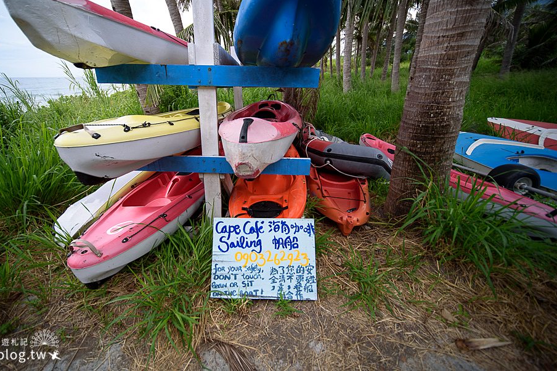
The longest side of the blue painted rack beam seen at [209, 75] is approximately 1.71 metres.
The true width of the blue painted rack beam seen at [209, 75] is 0.14 metres.
Given the blue painted rack beam seen at [209, 75] and the kayak hull seen at [87, 29], the farther one from the lens is the blue painted rack beam.
